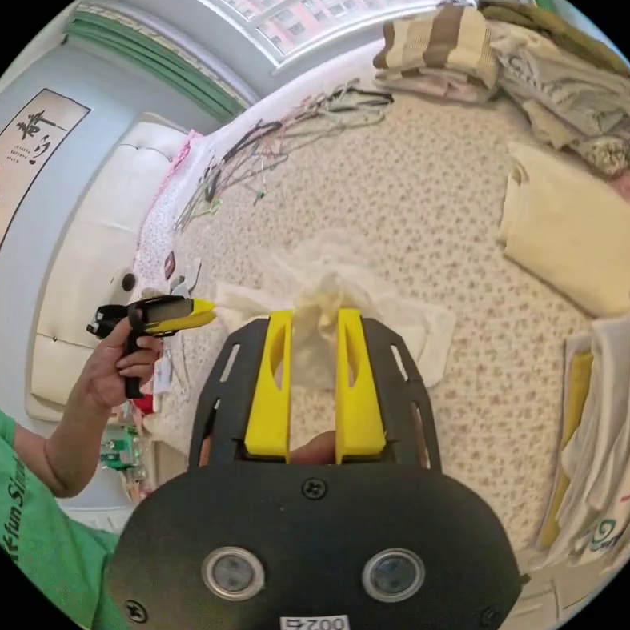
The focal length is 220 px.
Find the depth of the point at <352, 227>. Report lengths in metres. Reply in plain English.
By my estimate, the point at <352, 227> is 0.466 m from the camera.

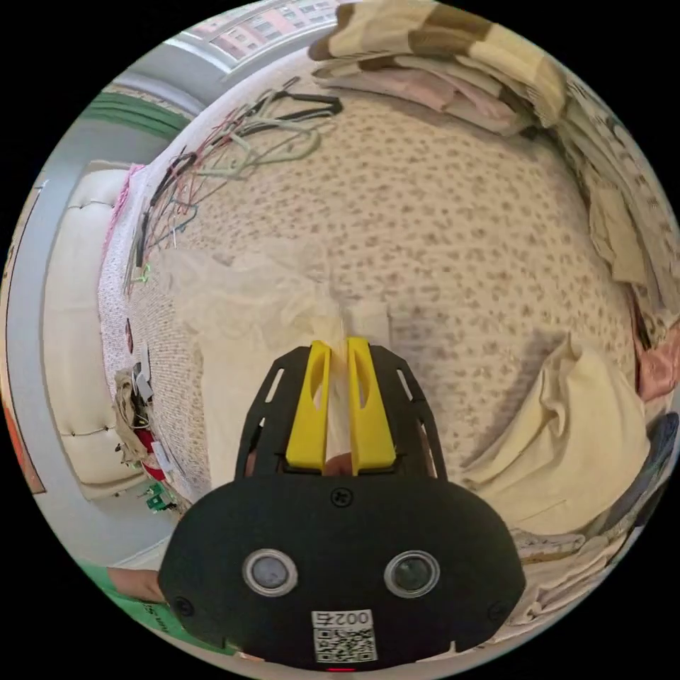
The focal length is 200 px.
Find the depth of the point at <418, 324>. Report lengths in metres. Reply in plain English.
By my estimate, the point at <418, 324> is 0.207 m from the camera.

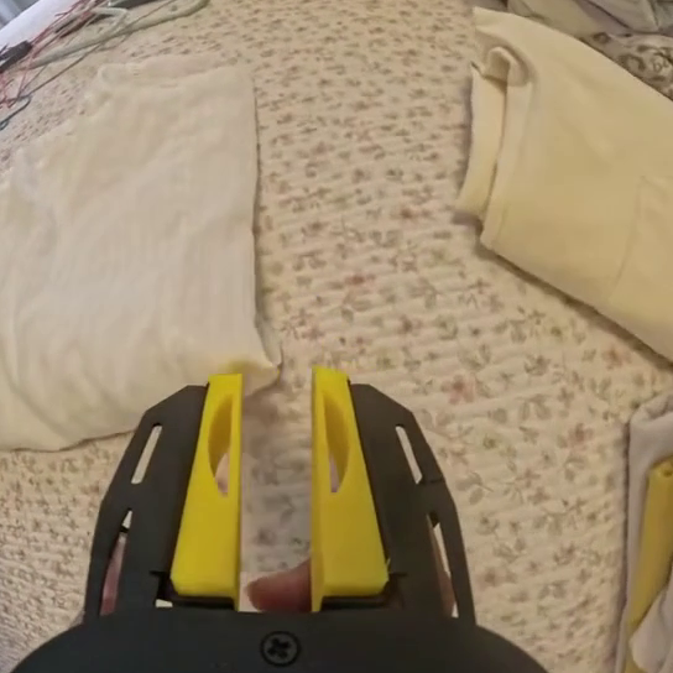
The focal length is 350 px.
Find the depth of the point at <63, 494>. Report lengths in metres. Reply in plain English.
By my estimate, the point at <63, 494> is 0.229 m from the camera.

